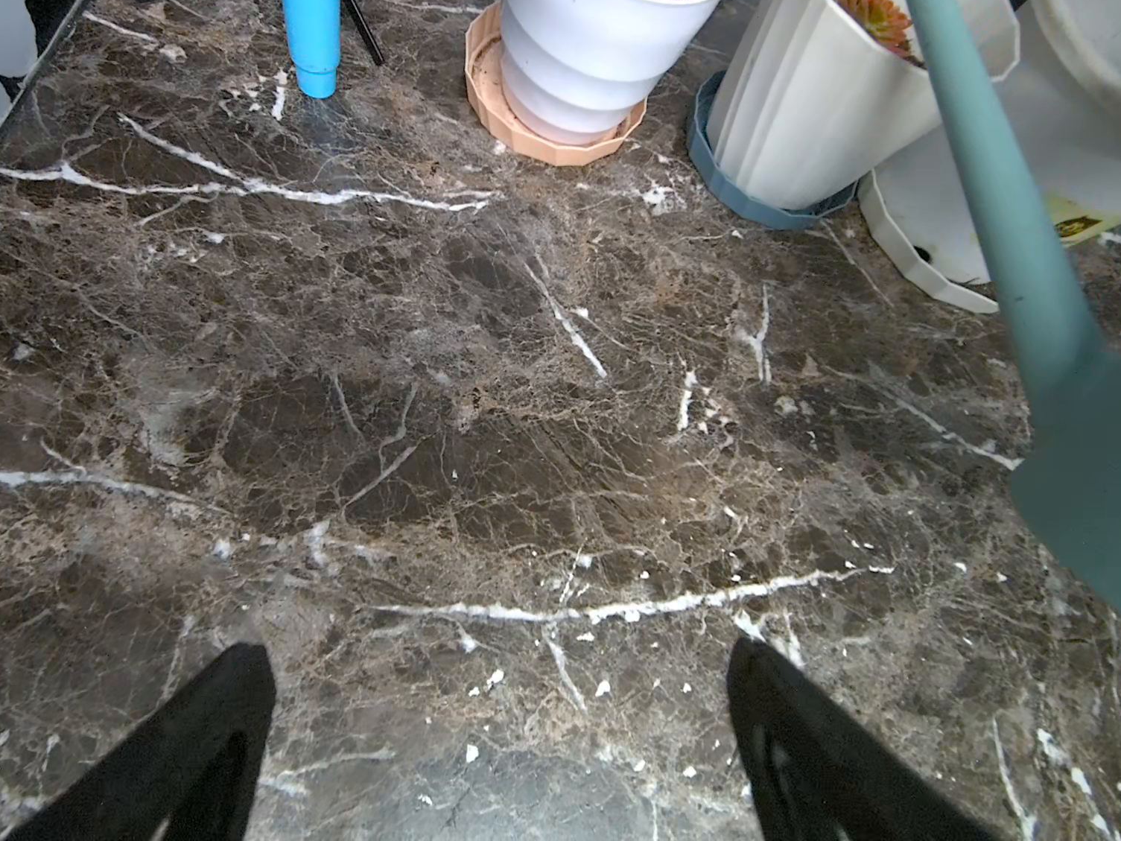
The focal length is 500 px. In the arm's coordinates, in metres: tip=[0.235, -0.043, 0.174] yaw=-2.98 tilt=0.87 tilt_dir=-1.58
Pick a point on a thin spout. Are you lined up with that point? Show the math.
Thin spout: at (1059, 348)
Going straight down, the gripper lands at: (432, 624)
Offset right in the picture: about 0.215 m
Offset up in the picture: about 0.089 m
Picture right, in the arm's axes = (cos(yaw), sin(yaw)) = (cos(-2.98), sin(-2.98)) = (-0.987, -0.161)
Picture up, in the arm's axes = (-sin(yaw), cos(yaw)) = (0.161, -0.987)
Move = offset right * picture right + offset up * picture up = 0.215 * (-0.987, -0.161) + 0.089 * (0.161, -0.987) = (-0.198, -0.122) m
Goal = tip + move = (0.235, -0.043) + (-0.198, -0.122) = (0.037, -0.165) m
Length of the move = sqrt((-0.198)^2 + (-0.122)^2) = 0.233 m
Lined up (within 0.02 m)? 0.233 >= 0.02, so no
